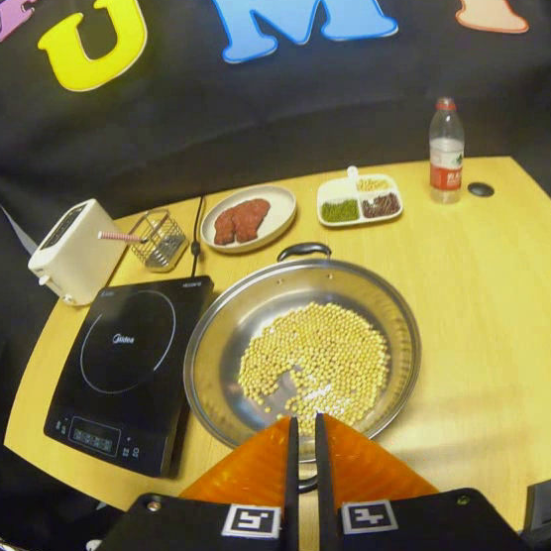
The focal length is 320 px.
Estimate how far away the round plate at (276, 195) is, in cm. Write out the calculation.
Real size ≈ 21.0 cm
Edge pixels: (199, 236), (296, 203)
Size in the image = √((296 − 199)² + (236 − 203)²) = 102 px
Distance = focal length × real size ÷ size in the image = 320 × 21.0 ÷ 102 = 65.9 cm
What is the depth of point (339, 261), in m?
0.392
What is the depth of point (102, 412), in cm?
33.9
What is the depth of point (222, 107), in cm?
53.9
